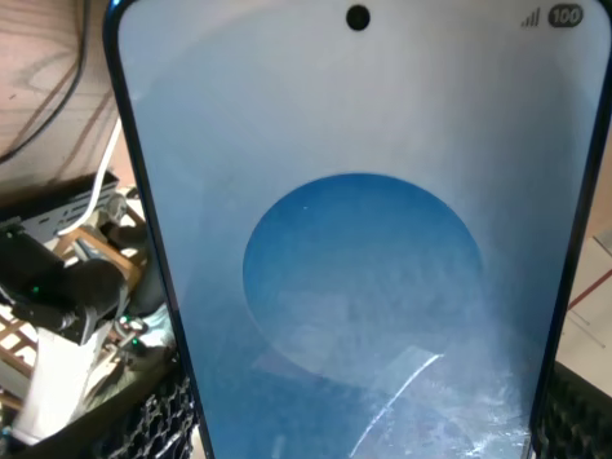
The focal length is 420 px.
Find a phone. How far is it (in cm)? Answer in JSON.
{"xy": [366, 135], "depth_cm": 6.8}
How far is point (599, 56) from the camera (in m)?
0.061
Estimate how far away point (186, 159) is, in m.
0.070
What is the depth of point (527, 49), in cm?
6.1
